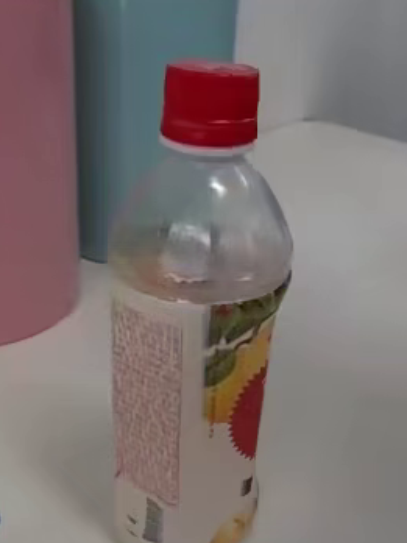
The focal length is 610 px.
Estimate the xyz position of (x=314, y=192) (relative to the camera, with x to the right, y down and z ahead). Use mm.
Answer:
(129, -91, 715)

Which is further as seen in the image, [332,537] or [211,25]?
[211,25]

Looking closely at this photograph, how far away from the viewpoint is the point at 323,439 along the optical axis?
34.4 cm

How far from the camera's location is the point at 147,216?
0.202m

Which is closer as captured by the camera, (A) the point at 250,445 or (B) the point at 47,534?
(A) the point at 250,445

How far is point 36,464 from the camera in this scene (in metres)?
0.321

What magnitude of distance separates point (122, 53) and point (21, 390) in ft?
0.796

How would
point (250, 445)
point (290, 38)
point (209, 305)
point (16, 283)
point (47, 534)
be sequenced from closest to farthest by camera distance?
point (209, 305) < point (250, 445) < point (47, 534) < point (16, 283) < point (290, 38)

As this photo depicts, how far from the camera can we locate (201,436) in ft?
0.745

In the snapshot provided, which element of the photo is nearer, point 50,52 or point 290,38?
point 50,52

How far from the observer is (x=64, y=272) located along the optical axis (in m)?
0.437

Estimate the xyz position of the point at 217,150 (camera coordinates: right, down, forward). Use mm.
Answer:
(5, -37, 194)

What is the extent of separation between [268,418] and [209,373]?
0.159 metres

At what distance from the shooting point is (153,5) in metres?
0.432

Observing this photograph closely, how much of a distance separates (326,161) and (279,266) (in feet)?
2.116

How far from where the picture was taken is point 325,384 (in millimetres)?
391

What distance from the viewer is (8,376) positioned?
1.267ft

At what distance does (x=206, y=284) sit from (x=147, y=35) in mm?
298

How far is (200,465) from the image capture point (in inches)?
9.17

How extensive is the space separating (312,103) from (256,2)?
23.7 cm

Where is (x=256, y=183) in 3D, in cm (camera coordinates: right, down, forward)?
(1.8, -2.9, 20.7)

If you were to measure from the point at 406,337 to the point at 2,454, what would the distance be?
0.289 m

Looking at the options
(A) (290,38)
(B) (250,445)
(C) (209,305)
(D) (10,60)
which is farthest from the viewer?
(A) (290,38)
